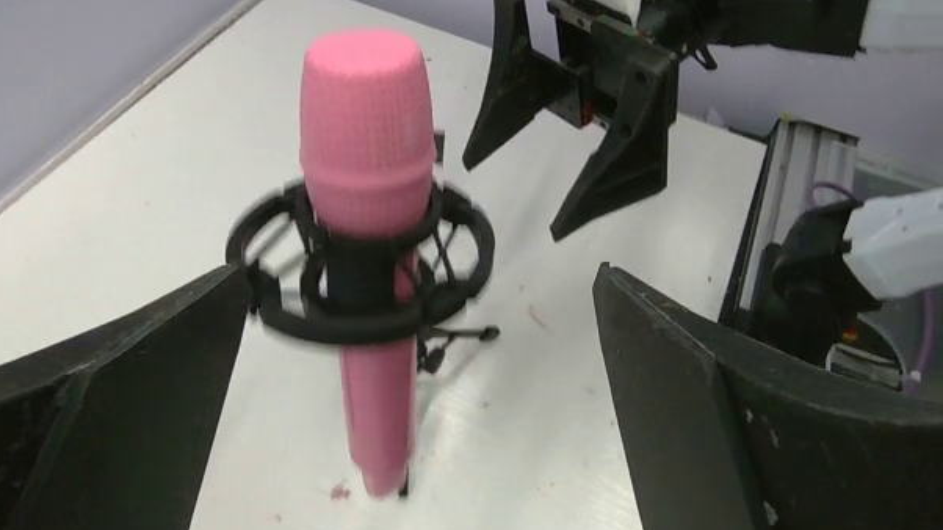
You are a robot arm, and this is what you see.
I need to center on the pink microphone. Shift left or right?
left
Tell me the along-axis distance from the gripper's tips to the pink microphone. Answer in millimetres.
54 mm
